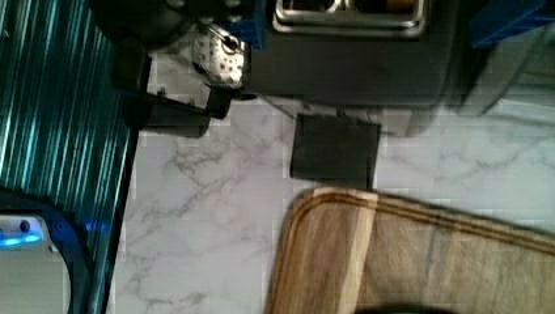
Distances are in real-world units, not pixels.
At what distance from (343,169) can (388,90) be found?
65mm

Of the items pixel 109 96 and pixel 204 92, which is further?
pixel 109 96

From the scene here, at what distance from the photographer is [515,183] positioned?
390 millimetres

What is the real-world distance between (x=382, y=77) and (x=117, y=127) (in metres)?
0.384

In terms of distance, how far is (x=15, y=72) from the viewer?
56.5 cm

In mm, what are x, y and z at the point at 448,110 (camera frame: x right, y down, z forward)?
(167, -43, 410)

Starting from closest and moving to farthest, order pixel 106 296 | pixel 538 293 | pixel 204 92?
pixel 538 293 < pixel 204 92 < pixel 106 296

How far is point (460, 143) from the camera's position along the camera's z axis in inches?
15.93

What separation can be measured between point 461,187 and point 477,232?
45 mm

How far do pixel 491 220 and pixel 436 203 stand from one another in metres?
0.051

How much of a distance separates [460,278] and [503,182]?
101 millimetres

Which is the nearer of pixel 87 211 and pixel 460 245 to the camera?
pixel 460 245

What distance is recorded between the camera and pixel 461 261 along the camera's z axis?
1.272 ft

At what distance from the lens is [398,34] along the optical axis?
248 mm

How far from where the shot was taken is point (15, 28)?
1.857 ft

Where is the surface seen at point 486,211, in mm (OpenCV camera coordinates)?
(198, 57, 395)

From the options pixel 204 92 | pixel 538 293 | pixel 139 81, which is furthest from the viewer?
pixel 204 92

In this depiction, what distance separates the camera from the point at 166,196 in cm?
49.2

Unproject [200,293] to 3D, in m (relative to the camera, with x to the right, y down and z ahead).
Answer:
(-0.097, 0.166, 0.475)

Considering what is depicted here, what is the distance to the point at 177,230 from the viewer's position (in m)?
0.486

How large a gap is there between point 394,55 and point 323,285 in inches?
10.50

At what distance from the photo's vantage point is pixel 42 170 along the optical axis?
0.544m
